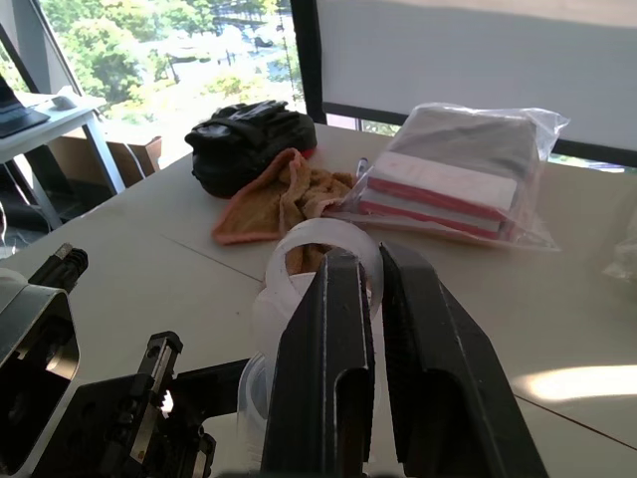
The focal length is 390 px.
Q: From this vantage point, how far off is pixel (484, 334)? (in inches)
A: Around 2.6 in.
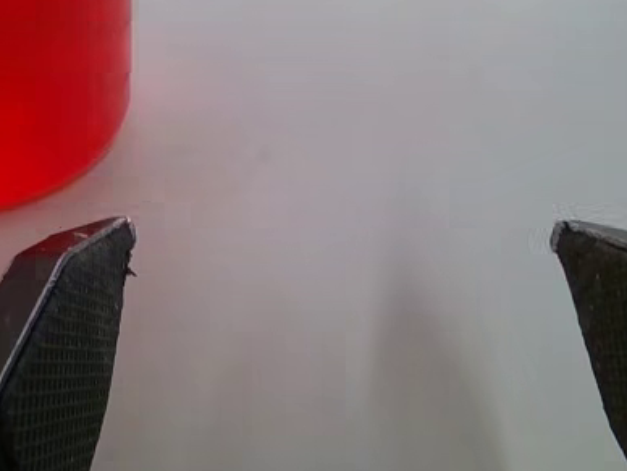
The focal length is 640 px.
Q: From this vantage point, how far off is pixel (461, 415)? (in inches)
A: Around 5.1 in.
